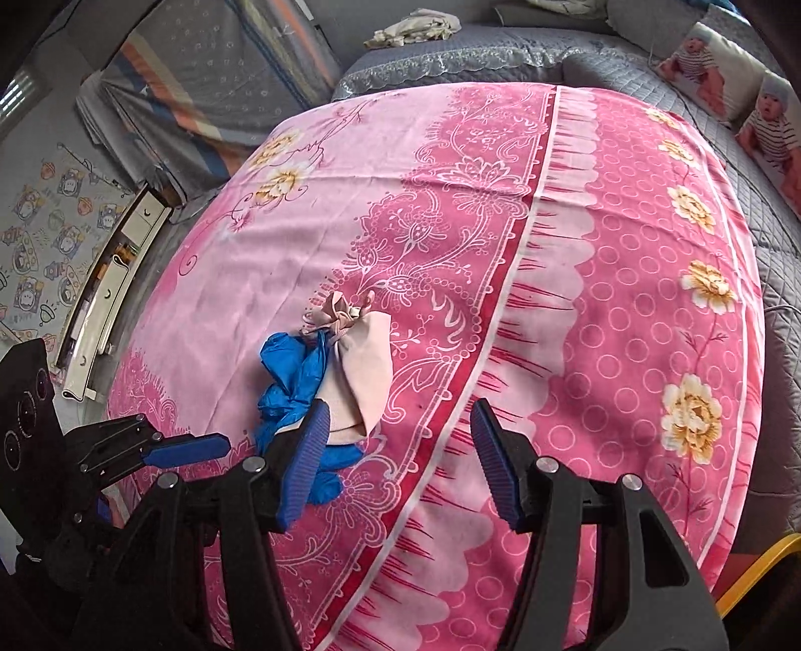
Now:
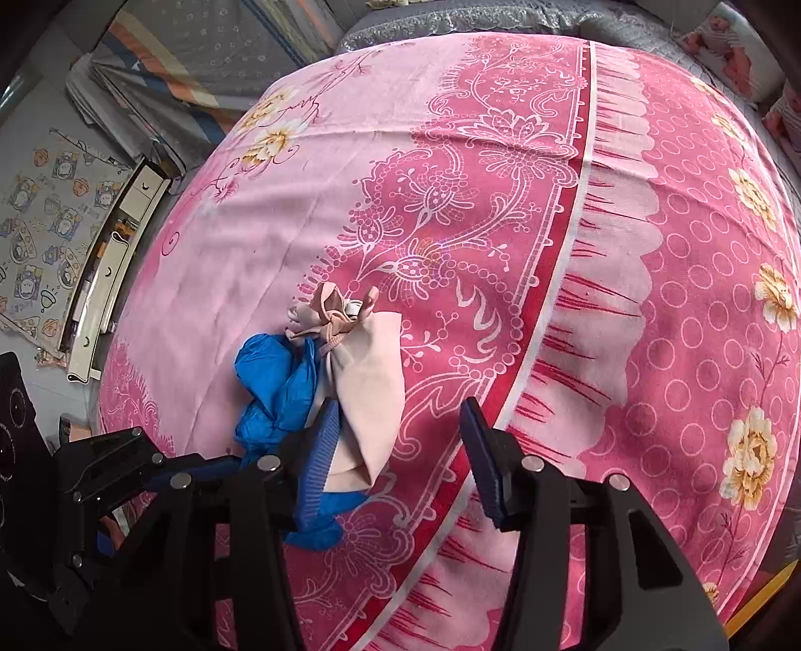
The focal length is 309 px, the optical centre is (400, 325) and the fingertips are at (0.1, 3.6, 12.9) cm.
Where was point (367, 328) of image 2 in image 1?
[366, 322]
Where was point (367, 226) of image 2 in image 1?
[365, 254]
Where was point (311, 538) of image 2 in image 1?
[315, 492]
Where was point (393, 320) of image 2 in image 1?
[385, 319]
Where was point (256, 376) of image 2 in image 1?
[277, 362]
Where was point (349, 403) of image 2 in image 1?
[351, 375]
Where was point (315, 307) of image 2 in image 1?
[326, 310]
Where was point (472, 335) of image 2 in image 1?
[444, 330]
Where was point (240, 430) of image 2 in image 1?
[263, 402]
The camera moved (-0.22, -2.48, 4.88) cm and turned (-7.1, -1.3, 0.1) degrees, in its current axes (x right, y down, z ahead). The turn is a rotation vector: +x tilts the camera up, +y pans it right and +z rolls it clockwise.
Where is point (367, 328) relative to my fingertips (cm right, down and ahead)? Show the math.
Match in image 1: (366, 322)
Lens distortion: small
Without the rotation = (366, 322) rotated by (7.1, 1.3, -0.1) degrees = (373, 284)
Disparity in y = 284 - 328 = -44 px
Pixels from centre = 284 - 325 = -41 px
Depth = (focal length * move down - pixels from centre * move ahead) / disparity = (309 * (-2.48) - (-41) * 4.88) / (-44) = (-766.32 - (-200.08)) / (-44) = -566.24 / (-44) = 12.9 cm
Right of the camera = (x - centre x) * depth / focal length = (367 - 400) * 12.9 / 309 = -1.4 cm
Down from the camera = (y - centre y) * depth / focal length = (328 - 325) * 12.9 / 309 = 0.1 cm
Offset = (right, down, depth) - fingertips = (-1.4, 0.1, 12.9) - (0.1, 3.6, 12.9) = (-1.5, -3.5, 0.0) cm
Between the fingers? no
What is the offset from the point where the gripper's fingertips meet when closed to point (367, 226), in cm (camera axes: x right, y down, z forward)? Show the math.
Match in image 1: (365, 254)
Lens distortion: too large to triangulate
Depth: about 18.3 cm
Right of the camera: about -2.0 cm
Down from the camera: about -6.1 cm
Offset = (right, down, depth) - fingertips = (-2.0, -6.1, 18.3) - (0.1, 3.6, 12.9) = (-2.1, -9.7, 5.4) cm
Between the fingers? no
